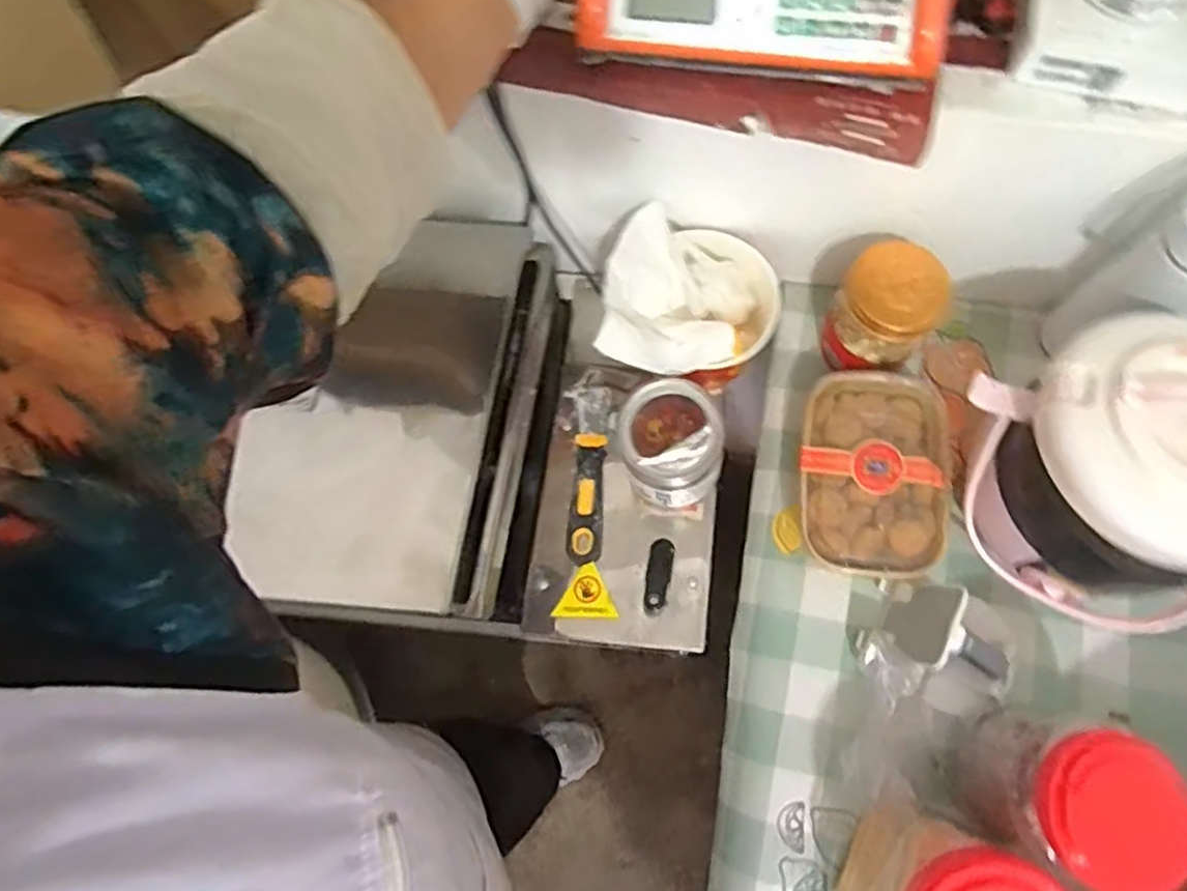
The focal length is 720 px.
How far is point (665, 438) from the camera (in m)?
0.571
